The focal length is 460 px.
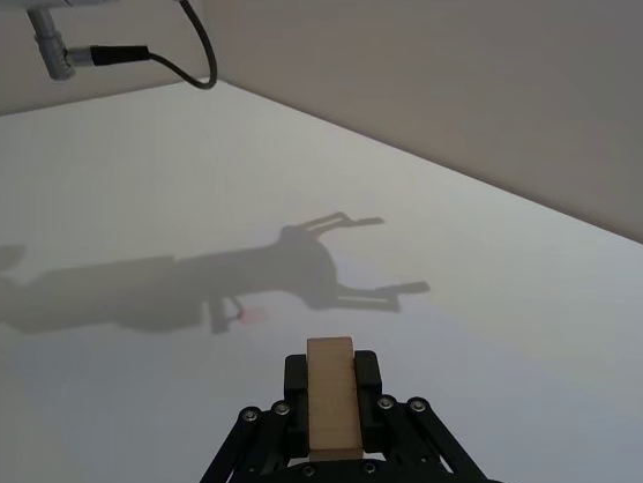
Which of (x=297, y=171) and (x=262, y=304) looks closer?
(x=262, y=304)

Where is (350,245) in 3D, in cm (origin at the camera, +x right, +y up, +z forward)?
(2.2, -0.3, 34.9)

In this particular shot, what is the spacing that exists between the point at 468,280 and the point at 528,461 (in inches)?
5.32

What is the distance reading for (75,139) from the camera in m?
0.505

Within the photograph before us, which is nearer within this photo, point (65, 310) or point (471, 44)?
point (65, 310)

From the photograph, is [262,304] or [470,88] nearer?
[262,304]

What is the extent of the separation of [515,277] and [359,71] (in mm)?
297

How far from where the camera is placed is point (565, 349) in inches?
10.60

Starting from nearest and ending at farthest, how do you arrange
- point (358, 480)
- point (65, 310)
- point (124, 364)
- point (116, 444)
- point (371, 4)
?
point (358, 480)
point (116, 444)
point (124, 364)
point (65, 310)
point (371, 4)

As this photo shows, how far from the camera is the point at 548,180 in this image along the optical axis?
0.403 metres

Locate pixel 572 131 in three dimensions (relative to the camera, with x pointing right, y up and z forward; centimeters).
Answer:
(20.5, 9.0, 37.3)

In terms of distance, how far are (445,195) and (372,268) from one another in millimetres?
136

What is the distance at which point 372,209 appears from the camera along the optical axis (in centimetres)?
39.6

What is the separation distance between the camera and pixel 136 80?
65.0 cm

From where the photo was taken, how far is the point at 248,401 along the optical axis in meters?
0.228

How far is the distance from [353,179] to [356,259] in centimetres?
12.9

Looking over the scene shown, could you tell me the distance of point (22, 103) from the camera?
22.64 inches

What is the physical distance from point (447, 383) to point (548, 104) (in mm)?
261

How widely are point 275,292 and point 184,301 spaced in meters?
0.059

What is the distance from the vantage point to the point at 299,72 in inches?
22.64

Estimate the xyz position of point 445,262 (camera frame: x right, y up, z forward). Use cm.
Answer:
(9.1, -1.6, 33.6)

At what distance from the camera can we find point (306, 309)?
28.8cm

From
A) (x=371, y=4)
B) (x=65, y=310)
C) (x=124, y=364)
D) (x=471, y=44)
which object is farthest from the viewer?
(x=371, y=4)
